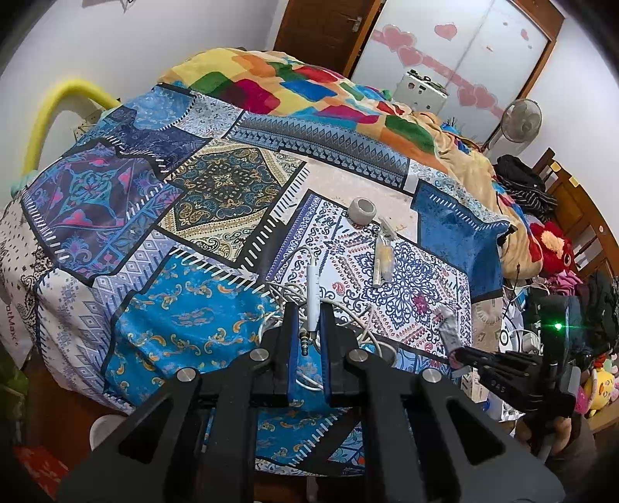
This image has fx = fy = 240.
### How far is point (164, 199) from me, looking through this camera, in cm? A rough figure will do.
27cm

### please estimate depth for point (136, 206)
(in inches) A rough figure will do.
10in

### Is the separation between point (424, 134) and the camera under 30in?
Yes

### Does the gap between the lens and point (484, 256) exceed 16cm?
Yes

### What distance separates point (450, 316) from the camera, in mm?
288mm

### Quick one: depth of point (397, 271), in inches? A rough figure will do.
12in

